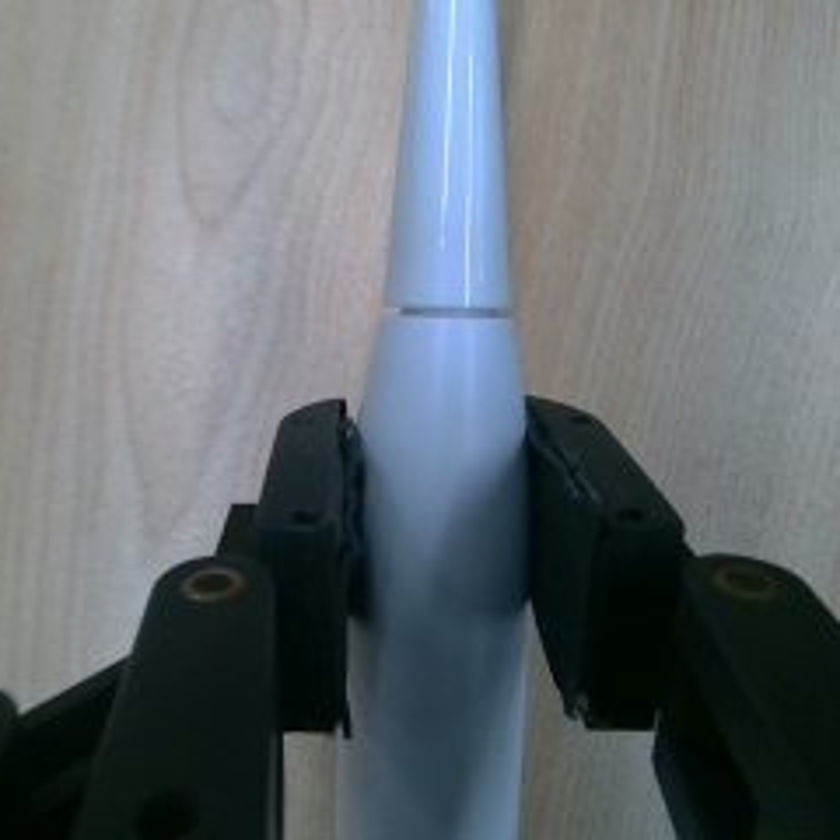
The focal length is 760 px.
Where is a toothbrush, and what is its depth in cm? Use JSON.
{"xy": [432, 754], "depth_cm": 9.1}
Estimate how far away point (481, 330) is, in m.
0.09
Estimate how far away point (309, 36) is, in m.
0.14
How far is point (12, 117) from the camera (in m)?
0.14
